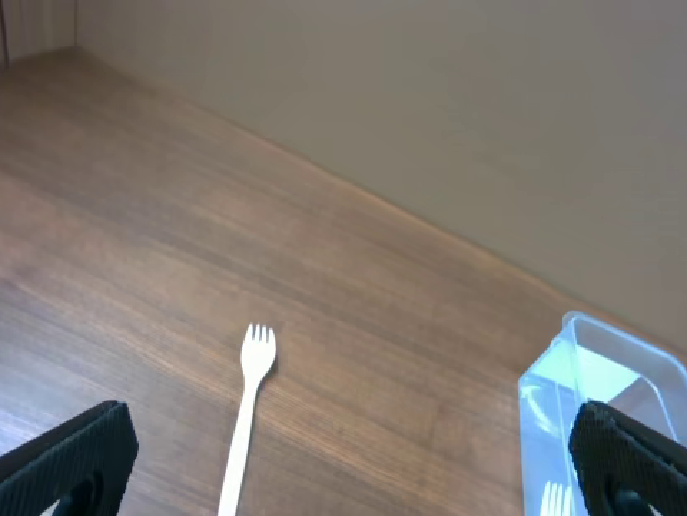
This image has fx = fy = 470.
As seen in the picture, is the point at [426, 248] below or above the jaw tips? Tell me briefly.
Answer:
In the picture, the point at [426, 248] is above the jaw tips.
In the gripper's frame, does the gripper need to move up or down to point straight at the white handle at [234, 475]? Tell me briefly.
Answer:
Shift down.
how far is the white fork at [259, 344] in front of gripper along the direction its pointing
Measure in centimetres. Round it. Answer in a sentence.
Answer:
Along the tool axis, the white fork at [259, 344] sits beyond the tool tip by 25 centimetres.
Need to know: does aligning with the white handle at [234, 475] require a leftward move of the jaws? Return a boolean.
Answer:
True
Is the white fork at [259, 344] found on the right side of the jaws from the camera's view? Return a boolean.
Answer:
False
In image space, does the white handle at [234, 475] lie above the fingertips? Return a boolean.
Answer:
False.
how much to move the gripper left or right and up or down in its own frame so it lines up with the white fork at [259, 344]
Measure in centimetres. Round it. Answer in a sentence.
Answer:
Move the gripper 8 centimetres to the left and 17 centimetres down.
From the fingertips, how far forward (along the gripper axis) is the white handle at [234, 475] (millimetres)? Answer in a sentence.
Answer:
Projected onto the approach axis, the distance from the fingertips to the white handle at [234, 475] comes to 151 millimetres.
